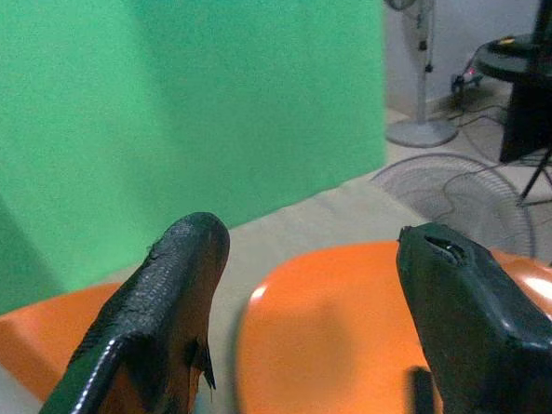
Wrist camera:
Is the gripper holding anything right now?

No, there's nothing between the fingers.

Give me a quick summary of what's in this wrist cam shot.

Two dark gripper fingers reach over glossy orange curved objects on a pale surface, with a big green panel behind and fan parts, cables and a black stand in the background.

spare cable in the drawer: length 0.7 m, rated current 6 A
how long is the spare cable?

0.7 m

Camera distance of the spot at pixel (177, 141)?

34.1 cm

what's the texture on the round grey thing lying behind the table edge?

fine wire mesh or grille

